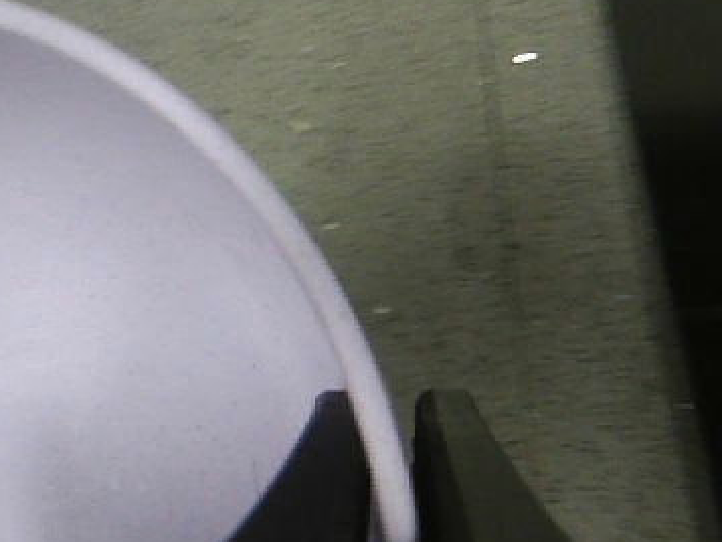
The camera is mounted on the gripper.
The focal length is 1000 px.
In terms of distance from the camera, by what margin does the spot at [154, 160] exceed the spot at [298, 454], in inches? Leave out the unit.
2.0
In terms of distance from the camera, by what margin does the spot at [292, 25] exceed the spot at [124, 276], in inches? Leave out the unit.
14.0
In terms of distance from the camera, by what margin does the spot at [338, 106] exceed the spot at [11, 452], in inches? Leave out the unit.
12.5
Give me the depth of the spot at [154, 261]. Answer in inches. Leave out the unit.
6.2
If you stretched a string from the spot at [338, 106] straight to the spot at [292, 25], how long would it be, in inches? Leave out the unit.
2.6
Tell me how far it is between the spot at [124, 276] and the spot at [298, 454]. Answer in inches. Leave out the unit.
2.8
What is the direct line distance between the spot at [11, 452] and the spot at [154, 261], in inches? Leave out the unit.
1.5
